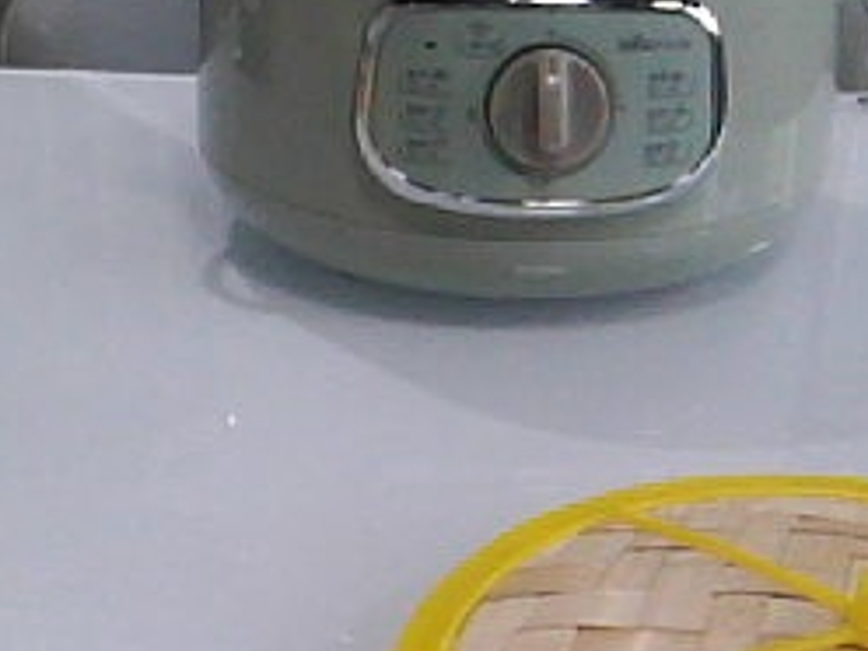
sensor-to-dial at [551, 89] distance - 22 inches.
